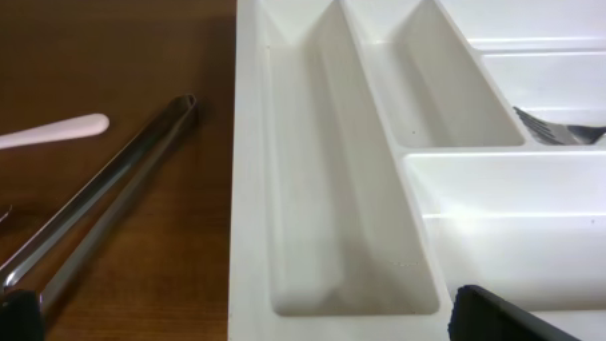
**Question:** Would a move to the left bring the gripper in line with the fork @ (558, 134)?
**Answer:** No.

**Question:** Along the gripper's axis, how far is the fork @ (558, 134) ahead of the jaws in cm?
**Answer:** Around 22.9 centimetres.

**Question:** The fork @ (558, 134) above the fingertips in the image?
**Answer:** Yes.

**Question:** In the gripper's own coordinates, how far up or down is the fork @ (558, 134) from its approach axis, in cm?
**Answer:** Down by 5.5 centimetres.

